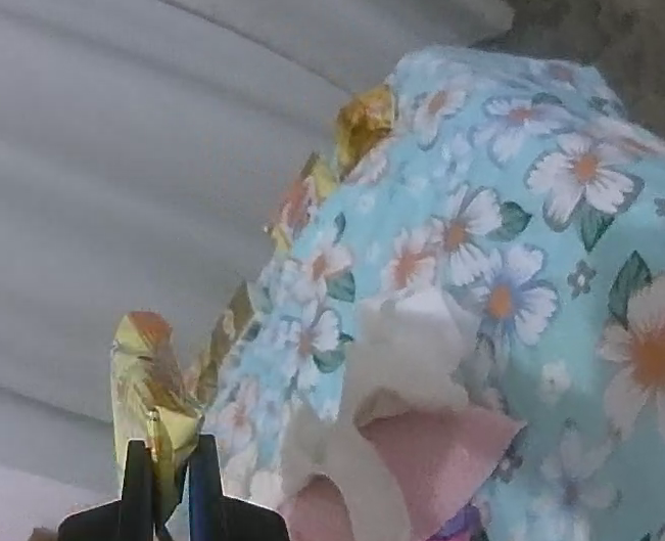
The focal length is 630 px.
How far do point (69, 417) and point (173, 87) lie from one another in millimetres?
793

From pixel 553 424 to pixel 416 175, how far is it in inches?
8.50

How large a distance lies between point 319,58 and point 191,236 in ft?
1.440

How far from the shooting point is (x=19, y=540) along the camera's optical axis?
1174 mm

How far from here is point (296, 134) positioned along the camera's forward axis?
3.995ft

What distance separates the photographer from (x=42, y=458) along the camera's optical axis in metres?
1.265

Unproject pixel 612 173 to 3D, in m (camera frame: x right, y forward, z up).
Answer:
(0.140, 0.287, 0.048)

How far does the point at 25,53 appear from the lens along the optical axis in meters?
0.984

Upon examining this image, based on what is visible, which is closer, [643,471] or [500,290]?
[643,471]

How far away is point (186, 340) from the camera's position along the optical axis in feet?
4.444

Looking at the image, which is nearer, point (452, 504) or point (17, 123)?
point (452, 504)

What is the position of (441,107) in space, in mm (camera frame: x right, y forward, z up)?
(80, 428, 112)

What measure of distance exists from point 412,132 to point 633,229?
0.224 metres

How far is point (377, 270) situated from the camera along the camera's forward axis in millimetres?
423

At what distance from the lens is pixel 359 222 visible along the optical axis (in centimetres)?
46.0

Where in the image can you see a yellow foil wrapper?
(153, 389)

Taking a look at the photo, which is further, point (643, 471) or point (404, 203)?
point (404, 203)

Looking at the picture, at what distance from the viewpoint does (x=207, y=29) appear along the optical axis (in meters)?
1.082
